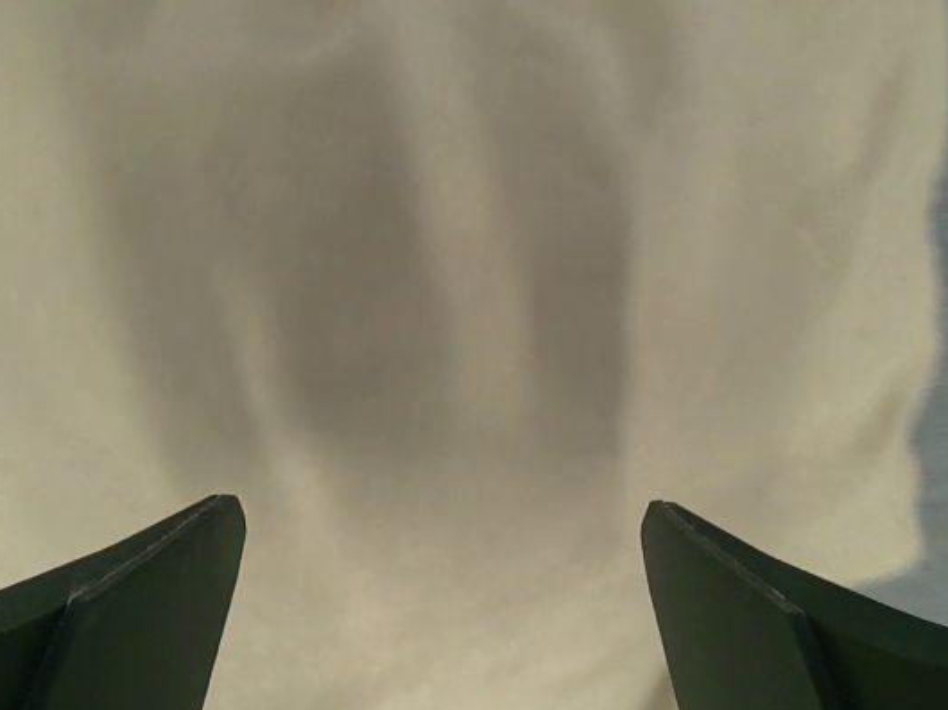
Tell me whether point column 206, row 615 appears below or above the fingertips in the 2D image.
Below
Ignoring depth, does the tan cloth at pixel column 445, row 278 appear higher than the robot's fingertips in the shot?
Yes
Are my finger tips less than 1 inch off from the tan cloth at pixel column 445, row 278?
No
